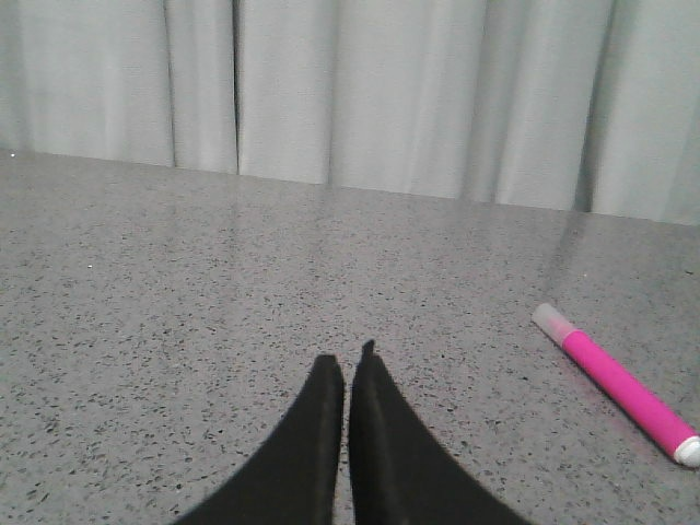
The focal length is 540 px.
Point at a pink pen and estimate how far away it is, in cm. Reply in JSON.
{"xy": [660, 421], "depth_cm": 25.9}
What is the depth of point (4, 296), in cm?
32.6
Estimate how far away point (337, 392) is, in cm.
9.5
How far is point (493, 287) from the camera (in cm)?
41.3
